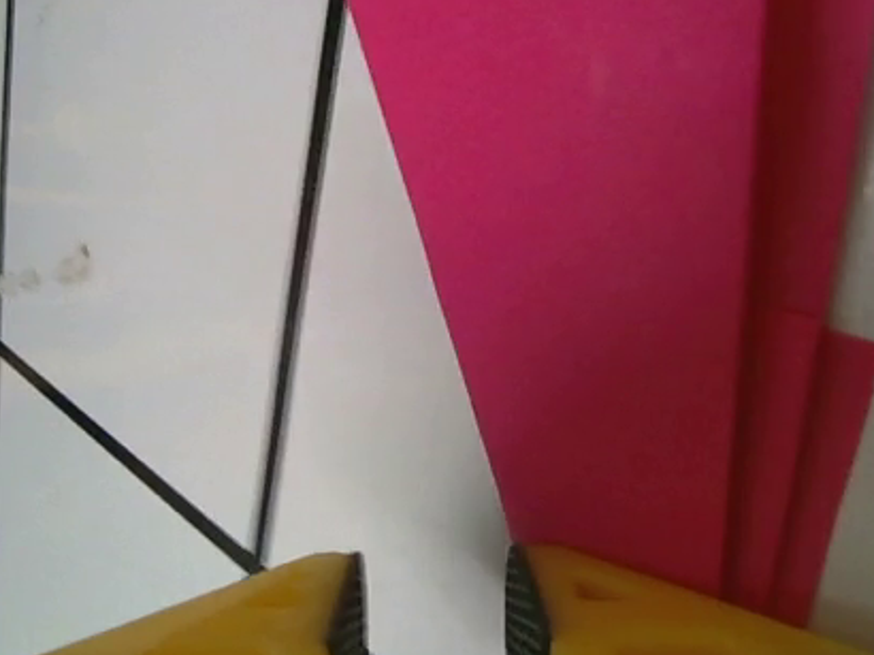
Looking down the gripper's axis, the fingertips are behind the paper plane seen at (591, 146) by 1 cm.
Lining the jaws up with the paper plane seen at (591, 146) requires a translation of 1 cm right and 5 cm up.
